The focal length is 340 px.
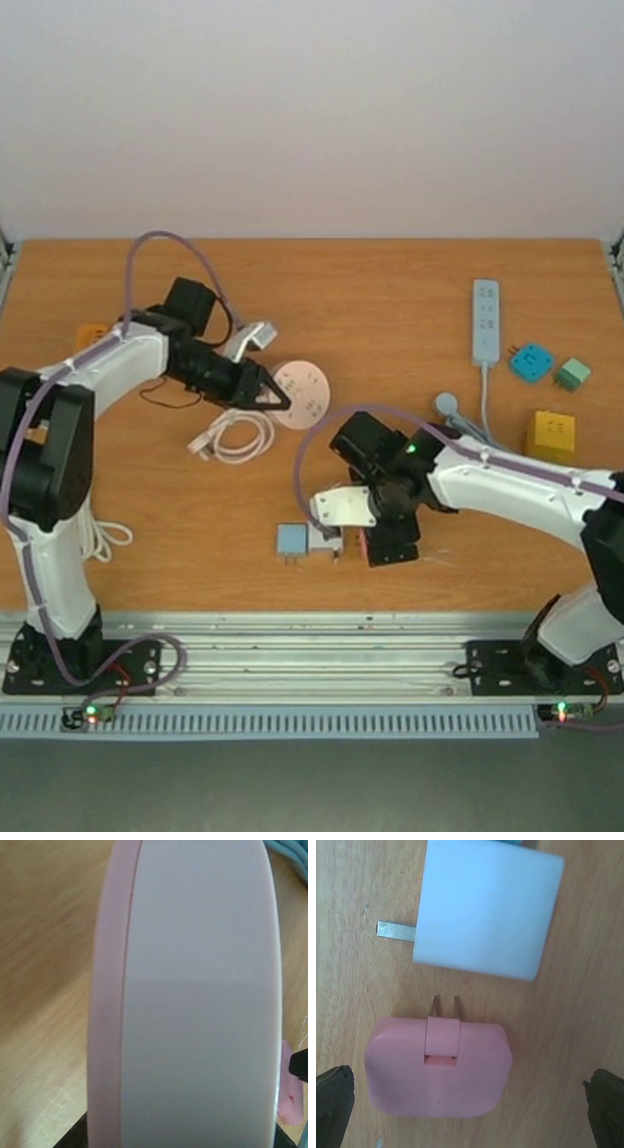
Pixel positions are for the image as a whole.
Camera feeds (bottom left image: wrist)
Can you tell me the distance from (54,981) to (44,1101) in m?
0.058

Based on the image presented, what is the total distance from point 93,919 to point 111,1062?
138 mm

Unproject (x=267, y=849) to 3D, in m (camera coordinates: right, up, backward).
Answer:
(0.106, 0.135, -0.309)

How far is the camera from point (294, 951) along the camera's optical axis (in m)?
0.344

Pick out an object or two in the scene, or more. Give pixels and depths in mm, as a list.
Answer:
- round socket [185,1012]: 58 mm

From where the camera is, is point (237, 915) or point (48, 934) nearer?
point (237, 915)

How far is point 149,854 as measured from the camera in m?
0.068

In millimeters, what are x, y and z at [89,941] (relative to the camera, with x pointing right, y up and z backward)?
(-34, 28, -183)

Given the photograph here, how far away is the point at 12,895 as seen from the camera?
157 mm

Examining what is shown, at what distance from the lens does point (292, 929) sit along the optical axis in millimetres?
341

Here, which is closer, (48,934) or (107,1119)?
(107,1119)

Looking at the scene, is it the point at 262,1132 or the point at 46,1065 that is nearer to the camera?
the point at 262,1132

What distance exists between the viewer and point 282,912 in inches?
12.86

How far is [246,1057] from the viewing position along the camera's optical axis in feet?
0.190

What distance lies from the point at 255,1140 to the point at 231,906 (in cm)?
4.3

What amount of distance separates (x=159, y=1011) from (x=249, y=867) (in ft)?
0.115

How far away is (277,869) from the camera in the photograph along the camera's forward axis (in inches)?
12.69

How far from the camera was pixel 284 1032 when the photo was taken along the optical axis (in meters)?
0.326
